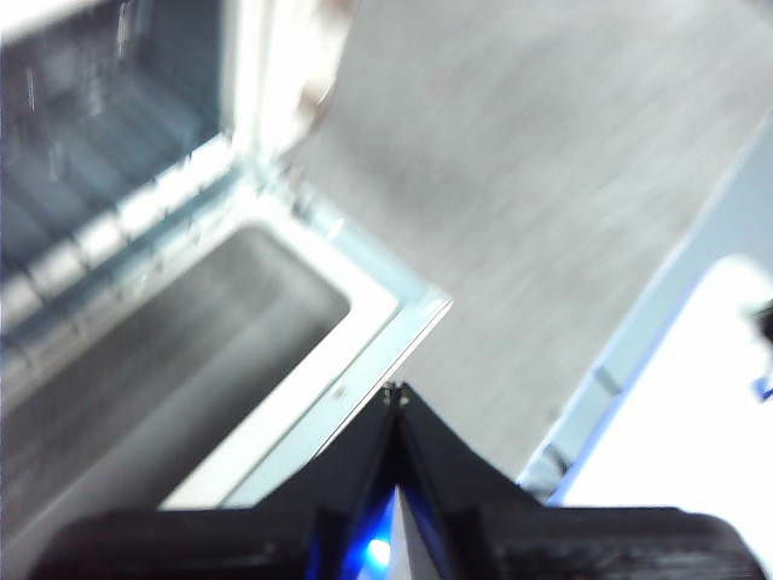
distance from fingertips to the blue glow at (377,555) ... 1.2 in
